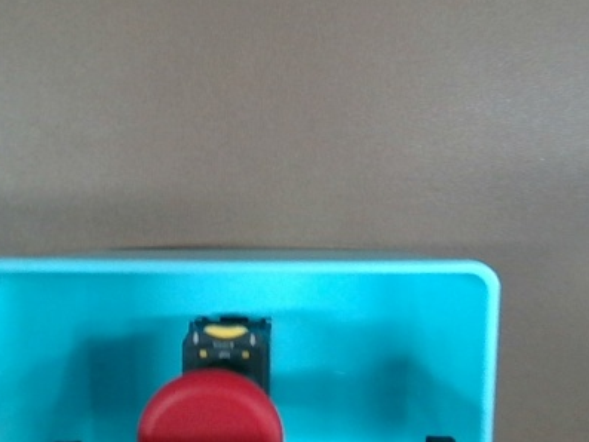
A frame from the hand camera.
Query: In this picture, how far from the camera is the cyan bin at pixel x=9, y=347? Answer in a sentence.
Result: Its depth is about 0.165 m.
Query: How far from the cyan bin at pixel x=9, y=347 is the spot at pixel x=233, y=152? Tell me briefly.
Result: Roughly 0.102 m in a straight line.
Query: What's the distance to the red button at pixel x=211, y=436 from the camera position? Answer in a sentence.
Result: That's 0.142 m.
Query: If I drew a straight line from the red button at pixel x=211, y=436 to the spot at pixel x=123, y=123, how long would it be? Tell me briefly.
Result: Roughly 0.124 m in a straight line.
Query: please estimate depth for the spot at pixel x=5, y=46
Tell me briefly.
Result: Approximately 0.212 m.
